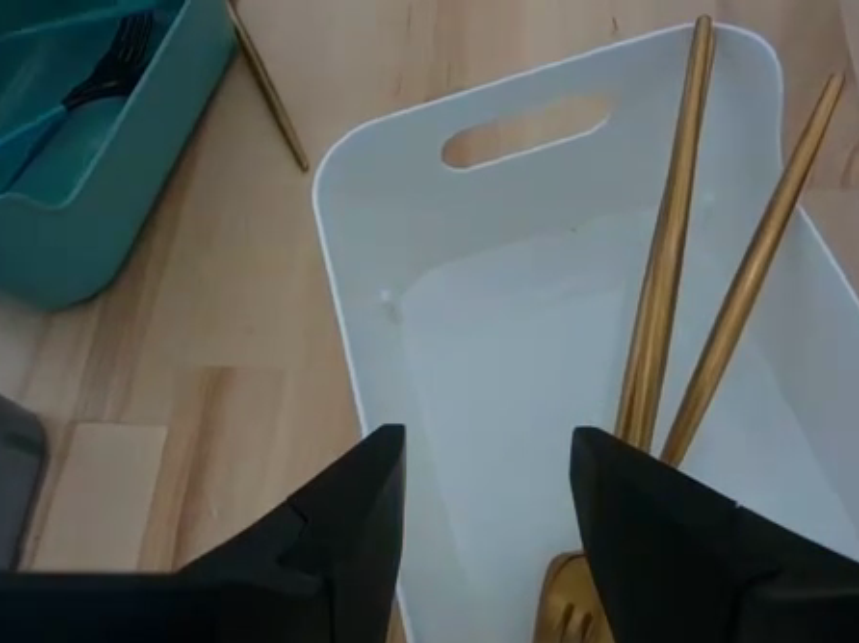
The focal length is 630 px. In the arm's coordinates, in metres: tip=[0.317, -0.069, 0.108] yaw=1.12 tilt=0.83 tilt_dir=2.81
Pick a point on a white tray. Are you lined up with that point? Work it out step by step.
White tray: at (457, 289)
Spot straight below the gripper: (516, 562)
Gap right in the picture ≈ -0.017 m
Gap up in the picture ≈ 0.104 m
Picture right, in the arm's axes = (cos(yaw), sin(yaw)) = (cos(1.12), sin(1.12)) = (0.436, 0.900)
Picture up, in the arm's axes = (-sin(yaw), cos(yaw)) = (-0.900, 0.436)
Move = gap right · picture right + gap up · picture up = -0.017 · (0.436, 0.900) + 0.104 · (-0.900, 0.436) = (-0.101, 0.030) m
Goal = tip + move = (0.317, -0.069) + (-0.101, 0.030) = (0.216, -0.039) m
Distance to move = √((-0.101)² + 0.030²) = 0.105 m
Lined up (within 0.02 m)? 0.105 ≥ 0.02, so no
